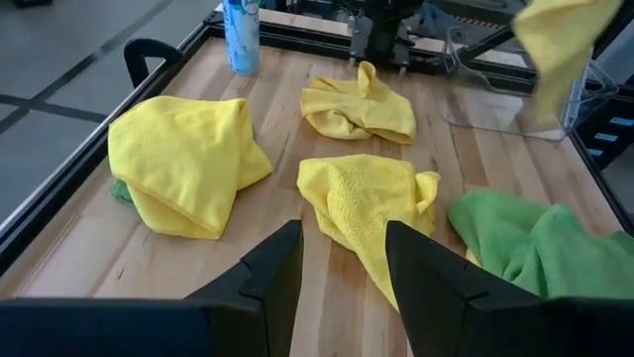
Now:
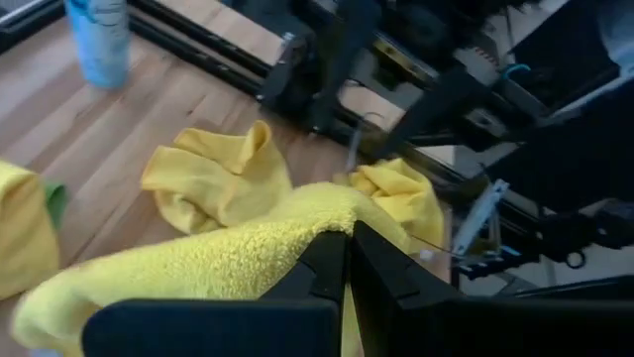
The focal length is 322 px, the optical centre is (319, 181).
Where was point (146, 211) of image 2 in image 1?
[309, 133]
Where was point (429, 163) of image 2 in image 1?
[507, 70]
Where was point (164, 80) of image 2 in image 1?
[281, 63]
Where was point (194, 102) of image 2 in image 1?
[307, 69]
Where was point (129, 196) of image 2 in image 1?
[293, 127]
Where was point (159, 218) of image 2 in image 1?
[320, 135]
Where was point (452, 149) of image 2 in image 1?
[522, 58]
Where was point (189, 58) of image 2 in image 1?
[291, 46]
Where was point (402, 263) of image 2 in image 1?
on the gripper
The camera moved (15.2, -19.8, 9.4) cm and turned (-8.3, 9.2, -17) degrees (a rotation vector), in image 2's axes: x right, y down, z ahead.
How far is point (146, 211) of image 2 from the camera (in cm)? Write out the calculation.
In image 1: (309, 133)
Lens distortion: small
Without the rotation = (309, 133) rotated by (8.3, -9.2, 17) degrees = (278, 75)
Parallax in y = 75 - 211 = -136 px
Pixels from centre = 75 - 181 = -106 px
Depth = (focal length * move down - pixels from centre * move ahead) / parallax = (322 * (-19.8) - (-106) * 9.4) / (-136) = (-6375.6 - (-996.4)) / (-136) = -5379.2 / (-136) = 39.6 cm
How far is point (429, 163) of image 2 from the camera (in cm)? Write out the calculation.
In image 1: (507, 70)
Lens distortion: small
Without the rotation = (507, 70) rotated by (8.3, -9.2, 17) degrees = (480, 79)
Parallax in y = 79 - 163 = -84 px
Pixels from centre = 79 - 181 = -102 px
Depth = (focal length * move down - pixels from centre * move ahead) / parallax = (322 * (-19.8) - (-102) * 9.4) / (-84) = (-6375.6 - (-958.8)) / (-84) = -5416.8 / (-84) = 64.5 cm
